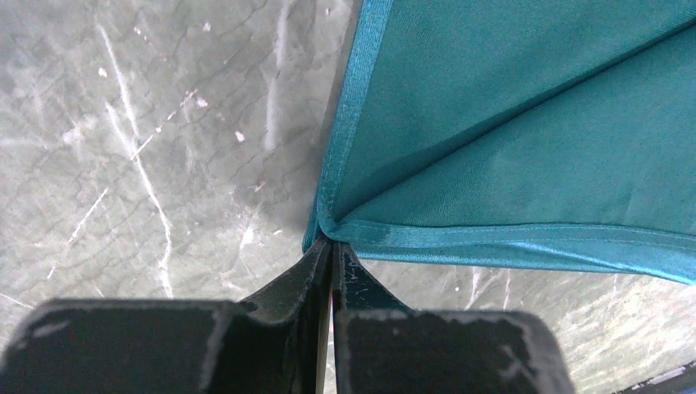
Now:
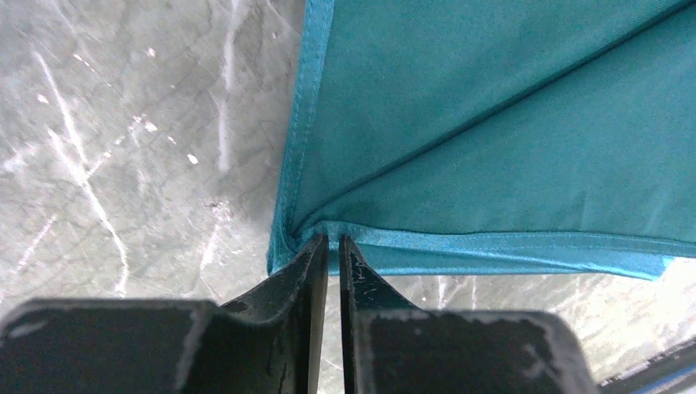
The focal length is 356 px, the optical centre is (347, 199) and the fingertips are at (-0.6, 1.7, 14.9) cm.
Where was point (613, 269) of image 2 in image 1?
[653, 270]
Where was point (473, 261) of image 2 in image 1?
[510, 253]
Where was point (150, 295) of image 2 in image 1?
[190, 273]
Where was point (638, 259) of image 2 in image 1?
[680, 261]
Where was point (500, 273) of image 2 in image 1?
[535, 267]
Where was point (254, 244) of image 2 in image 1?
[294, 225]
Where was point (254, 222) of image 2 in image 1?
[295, 203]
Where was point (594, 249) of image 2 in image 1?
[635, 245]
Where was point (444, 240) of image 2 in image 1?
[482, 231]
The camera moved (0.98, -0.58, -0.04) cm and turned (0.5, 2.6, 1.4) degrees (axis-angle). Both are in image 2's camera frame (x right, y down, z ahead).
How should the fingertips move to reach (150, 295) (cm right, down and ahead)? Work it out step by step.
In image 1: (190, 273)
Lens distortion: small
With the camera's turn undone = (190, 273) rotated by (-0.5, -2.6, -1.4) degrees = (172, 282)
Shift in x = 172 - 150 = 22 px
Pixels from centre = 172 - 347 = -175 px
Depth = (focal length · move right - pixels from centre · move ahead) / shift = (356 · 0.98 - (-175) · (-0.04)) / 22 = (348.88 - 7) / 22 = 341.88 / 22 = 15.5 cm
Right of the camera = (x - centre x) · depth / focal length = (150 - 347) · 15.5 / 356 = -8.6 cm
Down from the camera = (y - centre y) · depth / focal length = (295 - 199) · 15.5 / 356 = 4.2 cm
From the fingertips = (right, down, depth) - fingertips = (-8.6, 4.2, 15.5) - (-0.6, 1.7, 14.9) = (-8.0, 2.5, 0.6) cm
Would the fingertips close on that exact spot? no
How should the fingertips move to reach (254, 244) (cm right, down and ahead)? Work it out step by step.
In image 1: (294, 225)
Lens distortion: small
With the camera's turn undone = (294, 225) rotated by (-0.5, -2.6, -1.4) degrees = (278, 230)
Shift in x = 278 - 254 = 24 px
Pixels from centre = 278 - 347 = -69 px
Depth = (focal length · move right - pixels from centre · move ahead) / shift = (356 · 0.98 - (-69) · (-0.04)) / 24 = (348.88 - 2.76) / 24 = 346.12 / 24 = 14.4 cm
Right of the camera = (x - centre x) · depth / focal length = (254 - 347) · 14.4 / 356 = -3.8 cm
Down from the camera = (y - centre y) · depth / focal length = (244 - 199) · 14.4 / 356 = 1.8 cm
From the fingertips = (right, down, depth) - fingertips = (-3.8, 1.8, 14.4) - (-0.6, 1.7, 14.9) = (-3.2, 0.1, -0.5) cm
Would the fingertips close on that exact spot? maybe
